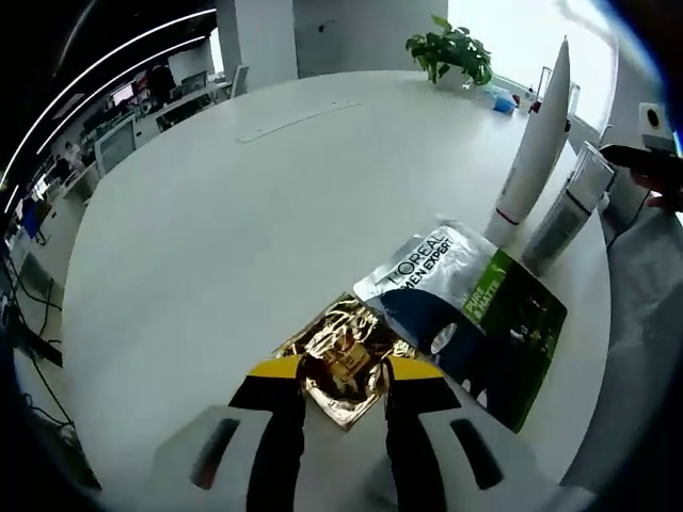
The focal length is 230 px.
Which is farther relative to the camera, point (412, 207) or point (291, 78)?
point (291, 78)

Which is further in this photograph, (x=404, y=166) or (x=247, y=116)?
(x=247, y=116)

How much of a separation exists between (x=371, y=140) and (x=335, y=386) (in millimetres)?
307

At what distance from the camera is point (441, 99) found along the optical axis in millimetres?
528

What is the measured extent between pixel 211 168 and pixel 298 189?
0.170 meters

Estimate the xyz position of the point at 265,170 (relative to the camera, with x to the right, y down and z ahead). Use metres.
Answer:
(-0.100, -0.107, 0.255)

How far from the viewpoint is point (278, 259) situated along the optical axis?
0.171 meters

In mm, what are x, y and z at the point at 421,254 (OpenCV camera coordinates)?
(56, -1, 162)

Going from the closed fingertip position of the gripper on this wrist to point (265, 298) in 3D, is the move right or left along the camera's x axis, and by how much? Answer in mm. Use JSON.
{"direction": "left", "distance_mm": 55}

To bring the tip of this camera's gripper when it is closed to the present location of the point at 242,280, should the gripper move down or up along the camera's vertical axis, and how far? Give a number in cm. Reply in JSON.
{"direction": "up", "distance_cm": 3.2}

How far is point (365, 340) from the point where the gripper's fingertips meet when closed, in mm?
15

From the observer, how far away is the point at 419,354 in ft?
0.400

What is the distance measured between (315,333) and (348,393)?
0.138 ft

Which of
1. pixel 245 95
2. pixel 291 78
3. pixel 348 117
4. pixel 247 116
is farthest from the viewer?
pixel 291 78

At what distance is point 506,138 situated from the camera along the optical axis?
0.364 meters

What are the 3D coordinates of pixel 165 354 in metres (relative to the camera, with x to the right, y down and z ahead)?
(-0.138, 0.076, 0.120)

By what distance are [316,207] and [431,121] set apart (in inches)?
13.56

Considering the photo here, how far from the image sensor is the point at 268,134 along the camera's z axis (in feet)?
1.082

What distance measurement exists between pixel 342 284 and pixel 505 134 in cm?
54.1

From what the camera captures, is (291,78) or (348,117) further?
(291,78)

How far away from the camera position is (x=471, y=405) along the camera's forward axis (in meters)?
0.100

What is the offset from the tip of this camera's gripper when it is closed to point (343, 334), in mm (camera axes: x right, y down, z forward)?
(1, -3, 7)

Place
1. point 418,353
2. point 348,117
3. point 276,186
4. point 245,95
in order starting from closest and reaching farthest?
point 418,353 → point 276,186 → point 348,117 → point 245,95

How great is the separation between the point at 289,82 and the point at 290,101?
43.4 centimetres

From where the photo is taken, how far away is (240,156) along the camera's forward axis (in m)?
0.288

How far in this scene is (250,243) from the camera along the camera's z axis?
18.2cm

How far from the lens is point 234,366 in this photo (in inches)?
4.76
